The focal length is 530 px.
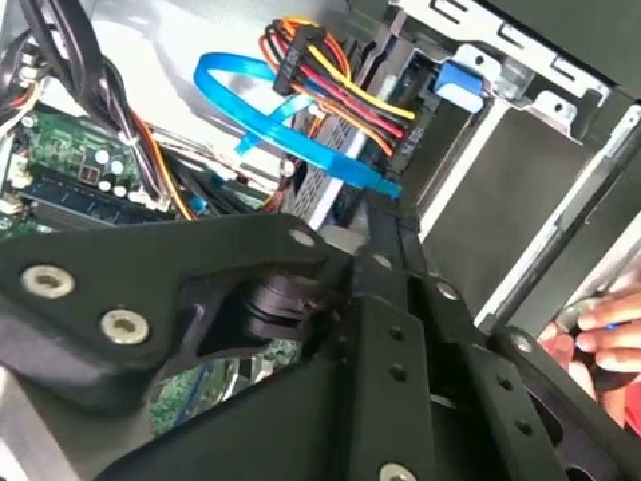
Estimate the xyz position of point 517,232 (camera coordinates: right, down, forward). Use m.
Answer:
(0.089, -0.004, 0.236)

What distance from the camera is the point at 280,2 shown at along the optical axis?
0.311m

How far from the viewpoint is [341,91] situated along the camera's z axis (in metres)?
0.185

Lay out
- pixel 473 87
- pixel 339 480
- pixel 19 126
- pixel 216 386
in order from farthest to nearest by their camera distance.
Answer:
pixel 216 386 > pixel 19 126 > pixel 473 87 > pixel 339 480

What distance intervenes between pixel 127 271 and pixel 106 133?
0.866ft

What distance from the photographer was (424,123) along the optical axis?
0.186m

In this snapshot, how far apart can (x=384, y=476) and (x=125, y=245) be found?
5.2 centimetres

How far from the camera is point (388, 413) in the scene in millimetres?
71

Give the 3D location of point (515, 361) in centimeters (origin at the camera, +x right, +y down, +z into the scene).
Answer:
(4.2, 2.6, 11.2)

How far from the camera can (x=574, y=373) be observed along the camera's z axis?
0.389 m

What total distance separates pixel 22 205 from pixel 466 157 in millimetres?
265

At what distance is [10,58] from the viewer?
0.767 ft

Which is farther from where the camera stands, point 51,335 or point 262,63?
point 262,63

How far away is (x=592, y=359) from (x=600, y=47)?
1.040ft

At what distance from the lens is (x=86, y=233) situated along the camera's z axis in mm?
83

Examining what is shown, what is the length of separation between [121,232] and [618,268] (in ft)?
1.446

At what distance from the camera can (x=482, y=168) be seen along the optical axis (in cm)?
30.1

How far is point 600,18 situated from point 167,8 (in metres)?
0.236

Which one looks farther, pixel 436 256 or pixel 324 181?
pixel 436 256

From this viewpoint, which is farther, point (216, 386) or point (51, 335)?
point (216, 386)

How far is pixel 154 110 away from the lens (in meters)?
0.335

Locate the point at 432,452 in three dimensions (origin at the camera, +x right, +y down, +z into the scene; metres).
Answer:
(0.015, 0.028, 0.068)

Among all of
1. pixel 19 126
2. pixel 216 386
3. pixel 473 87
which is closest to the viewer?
pixel 473 87
